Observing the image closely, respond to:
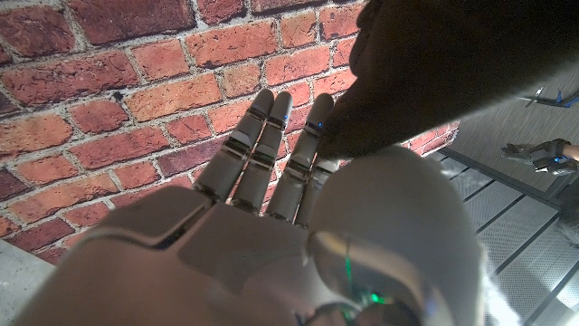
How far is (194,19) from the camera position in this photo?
0.390m

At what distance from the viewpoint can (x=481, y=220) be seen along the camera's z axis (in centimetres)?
152.3

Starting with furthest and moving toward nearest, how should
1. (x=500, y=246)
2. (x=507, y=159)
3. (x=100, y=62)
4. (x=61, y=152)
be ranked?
(x=507, y=159), (x=500, y=246), (x=61, y=152), (x=100, y=62)

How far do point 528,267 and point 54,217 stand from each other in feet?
7.254

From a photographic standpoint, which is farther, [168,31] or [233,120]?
[233,120]

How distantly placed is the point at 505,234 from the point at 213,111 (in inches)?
78.69

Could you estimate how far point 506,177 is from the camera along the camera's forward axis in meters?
1.706

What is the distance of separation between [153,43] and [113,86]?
0.373 feet

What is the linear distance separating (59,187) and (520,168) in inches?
102.67

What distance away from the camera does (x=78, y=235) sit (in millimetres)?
524

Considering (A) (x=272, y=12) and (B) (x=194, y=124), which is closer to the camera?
(A) (x=272, y=12)

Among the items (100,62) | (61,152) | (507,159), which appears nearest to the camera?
(100,62)

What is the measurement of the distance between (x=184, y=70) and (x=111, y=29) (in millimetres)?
119

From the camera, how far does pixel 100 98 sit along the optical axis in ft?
1.310

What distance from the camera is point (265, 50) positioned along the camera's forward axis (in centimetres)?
46.1

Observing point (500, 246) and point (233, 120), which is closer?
point (233, 120)

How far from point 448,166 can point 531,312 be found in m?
1.175

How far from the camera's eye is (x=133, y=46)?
37.6cm

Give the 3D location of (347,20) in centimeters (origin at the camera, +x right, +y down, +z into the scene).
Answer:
(13.6, -34.5, 50.2)

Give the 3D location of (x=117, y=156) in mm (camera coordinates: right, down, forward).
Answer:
(-402, -29, 459)

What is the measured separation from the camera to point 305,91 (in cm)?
55.4

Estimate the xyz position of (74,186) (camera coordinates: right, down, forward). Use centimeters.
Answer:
(-50.2, 3.6, 46.2)

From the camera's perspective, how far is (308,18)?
1.526 feet
